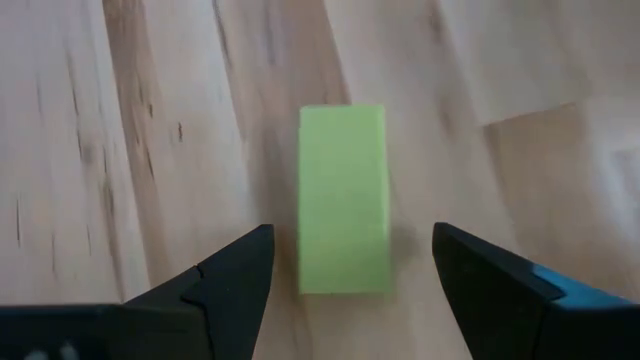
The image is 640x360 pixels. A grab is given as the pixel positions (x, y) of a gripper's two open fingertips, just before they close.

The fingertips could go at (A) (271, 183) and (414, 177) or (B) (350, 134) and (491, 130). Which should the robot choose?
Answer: A

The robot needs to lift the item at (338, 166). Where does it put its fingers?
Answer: [[273, 200], [413, 199]]

